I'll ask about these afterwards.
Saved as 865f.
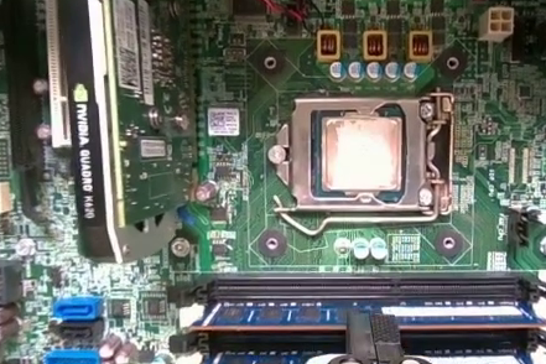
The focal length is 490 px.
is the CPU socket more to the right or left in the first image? Right.
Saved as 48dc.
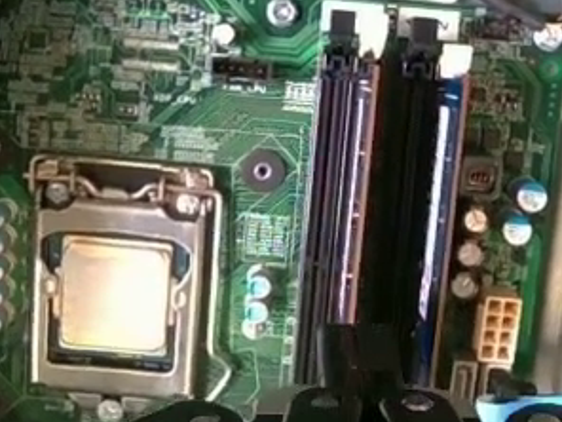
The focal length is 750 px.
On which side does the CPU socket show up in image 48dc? Left.
